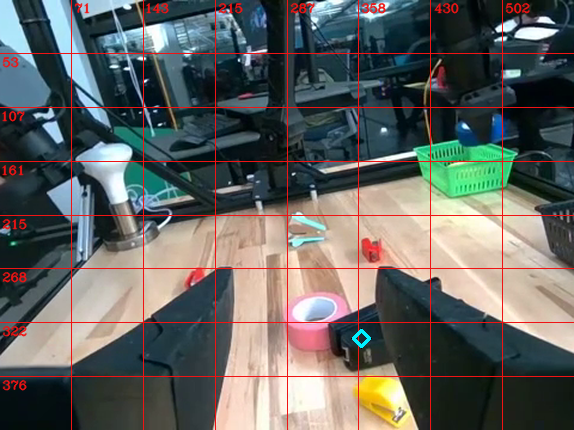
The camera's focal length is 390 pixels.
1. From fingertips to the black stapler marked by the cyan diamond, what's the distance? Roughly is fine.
229 mm.
